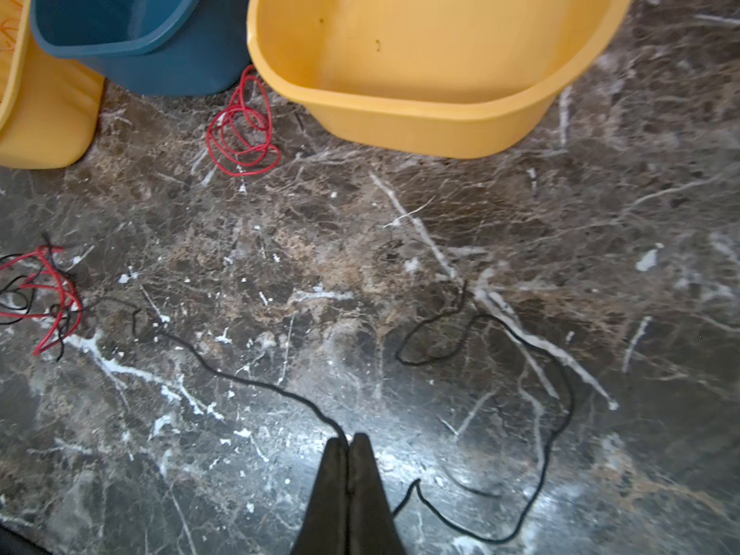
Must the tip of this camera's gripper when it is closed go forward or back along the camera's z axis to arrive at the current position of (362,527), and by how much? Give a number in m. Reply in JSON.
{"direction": "back", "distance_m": 0.033}

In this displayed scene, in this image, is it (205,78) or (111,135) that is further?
(111,135)

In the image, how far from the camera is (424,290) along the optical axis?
0.18 m

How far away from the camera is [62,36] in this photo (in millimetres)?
214

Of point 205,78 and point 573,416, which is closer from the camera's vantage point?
point 573,416

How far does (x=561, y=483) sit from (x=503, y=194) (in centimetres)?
14.1

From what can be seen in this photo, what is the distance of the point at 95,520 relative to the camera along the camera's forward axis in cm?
23.2

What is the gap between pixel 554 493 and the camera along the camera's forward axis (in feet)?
0.53

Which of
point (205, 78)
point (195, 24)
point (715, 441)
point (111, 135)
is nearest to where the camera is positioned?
point (715, 441)

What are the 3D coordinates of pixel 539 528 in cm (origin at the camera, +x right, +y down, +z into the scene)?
(8.3, 11.7, 16.1)

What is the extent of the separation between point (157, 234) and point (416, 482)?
251mm

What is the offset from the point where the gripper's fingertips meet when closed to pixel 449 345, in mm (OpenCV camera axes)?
(52, -14, 84)

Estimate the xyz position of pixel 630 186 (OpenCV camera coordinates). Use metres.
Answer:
(0.129, -0.043, 0.164)

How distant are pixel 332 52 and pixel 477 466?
0.25 meters

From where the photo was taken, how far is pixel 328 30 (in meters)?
0.20

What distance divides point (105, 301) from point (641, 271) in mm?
368

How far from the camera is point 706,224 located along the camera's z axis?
15.6 cm

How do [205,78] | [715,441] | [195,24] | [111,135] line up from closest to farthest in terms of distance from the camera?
1. [715,441]
2. [195,24]
3. [205,78]
4. [111,135]

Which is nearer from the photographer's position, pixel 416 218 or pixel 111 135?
pixel 416 218

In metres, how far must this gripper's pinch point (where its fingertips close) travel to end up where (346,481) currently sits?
0.02

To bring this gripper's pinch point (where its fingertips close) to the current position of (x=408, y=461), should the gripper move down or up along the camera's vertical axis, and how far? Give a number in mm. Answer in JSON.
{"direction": "down", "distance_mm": 48}

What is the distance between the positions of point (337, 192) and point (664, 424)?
0.20 metres

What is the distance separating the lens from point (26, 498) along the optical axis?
0.25 m

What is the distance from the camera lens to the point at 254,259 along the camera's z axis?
0.708ft

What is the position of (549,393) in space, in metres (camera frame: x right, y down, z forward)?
(0.090, 0.055, 0.165)

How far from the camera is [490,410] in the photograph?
0.17 meters

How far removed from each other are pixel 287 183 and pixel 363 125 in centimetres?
7.9
